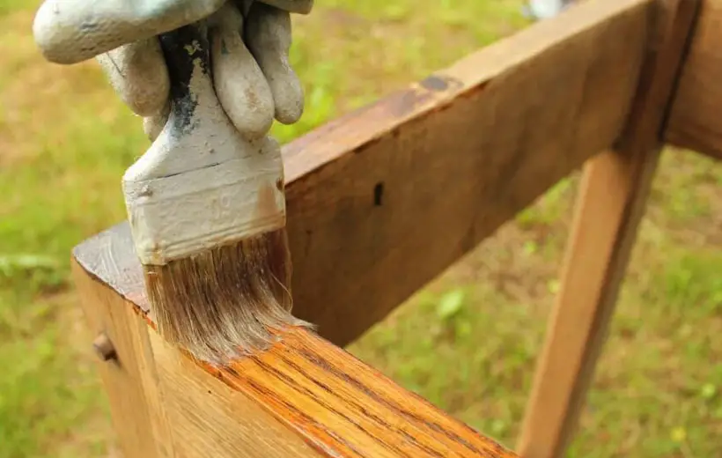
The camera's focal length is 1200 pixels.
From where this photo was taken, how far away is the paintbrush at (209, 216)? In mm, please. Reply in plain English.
From the viewpoint of this photo, the paintbrush at (209, 216) is 398 mm away.
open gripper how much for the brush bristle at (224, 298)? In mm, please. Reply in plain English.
A grasp on the brush bristle at (224, 298) requires a jaw opening of about 49 mm.
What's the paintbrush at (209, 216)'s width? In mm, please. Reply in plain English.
To grasp the paintbrush at (209, 216), the gripper must open about 52 mm.
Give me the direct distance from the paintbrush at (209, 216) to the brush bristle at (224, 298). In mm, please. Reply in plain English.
Measured in 3D, the distance from the paintbrush at (209, 216) to the brush bristle at (224, 298) is 36 mm.
